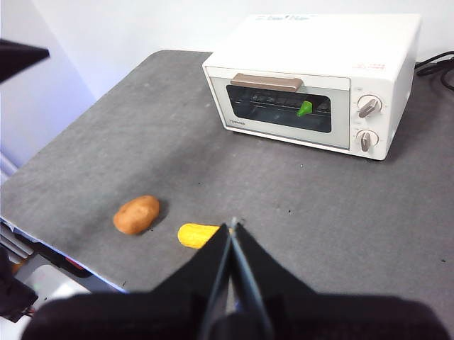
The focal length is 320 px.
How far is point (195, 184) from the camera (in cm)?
70.8
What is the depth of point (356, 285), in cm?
48.8
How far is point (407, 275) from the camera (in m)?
0.48
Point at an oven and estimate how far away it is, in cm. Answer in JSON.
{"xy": [312, 77], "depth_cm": 53.7}
